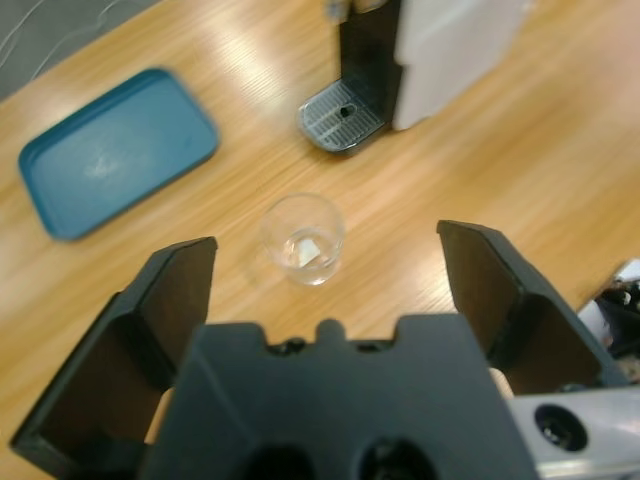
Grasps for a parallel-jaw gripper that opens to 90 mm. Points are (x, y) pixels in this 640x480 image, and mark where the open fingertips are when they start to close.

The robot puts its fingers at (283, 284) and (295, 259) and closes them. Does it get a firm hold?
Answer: Yes

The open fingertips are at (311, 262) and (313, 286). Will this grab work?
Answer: Yes

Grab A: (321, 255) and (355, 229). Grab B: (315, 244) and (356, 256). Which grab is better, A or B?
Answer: B

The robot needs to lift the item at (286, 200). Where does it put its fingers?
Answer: [[262, 209], [325, 230]]

